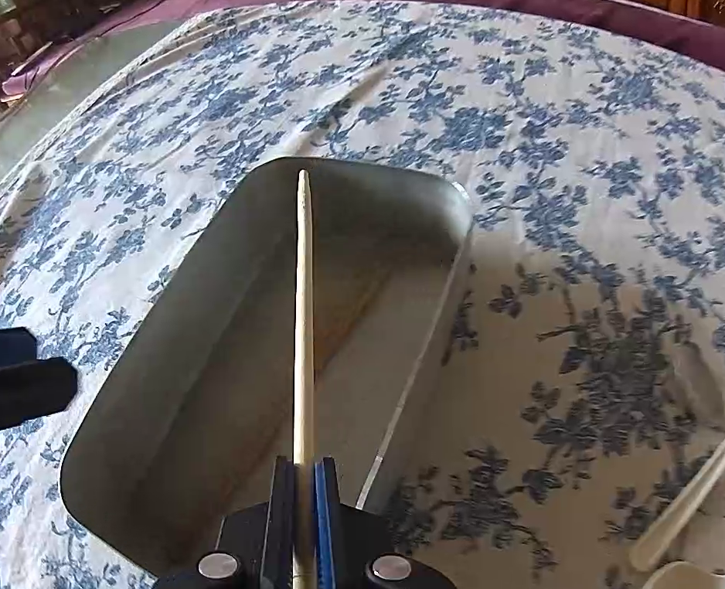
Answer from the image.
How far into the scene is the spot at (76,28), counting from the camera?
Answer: Approx. 48.3 in
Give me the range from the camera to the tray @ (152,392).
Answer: Approx. 8.1 in
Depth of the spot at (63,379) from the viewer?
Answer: Approx. 5.0 in
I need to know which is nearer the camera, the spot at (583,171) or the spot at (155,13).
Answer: The spot at (583,171)
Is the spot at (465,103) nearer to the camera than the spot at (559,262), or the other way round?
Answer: The spot at (559,262)
